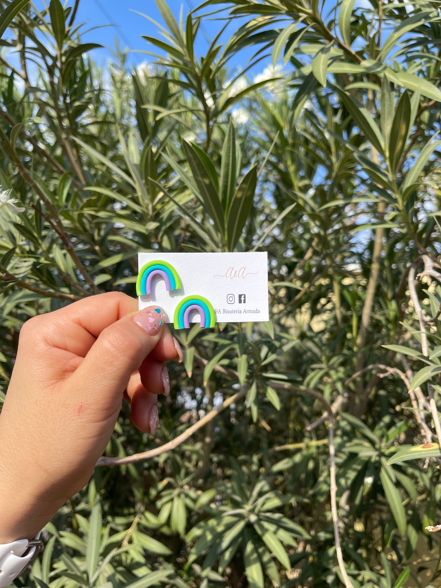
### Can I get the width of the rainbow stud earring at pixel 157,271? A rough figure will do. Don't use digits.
twenty-seven millimetres

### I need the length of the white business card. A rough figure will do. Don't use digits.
eighty-eight millimetres

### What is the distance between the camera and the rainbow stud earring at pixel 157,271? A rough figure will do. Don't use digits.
three hundred twenty-nine millimetres

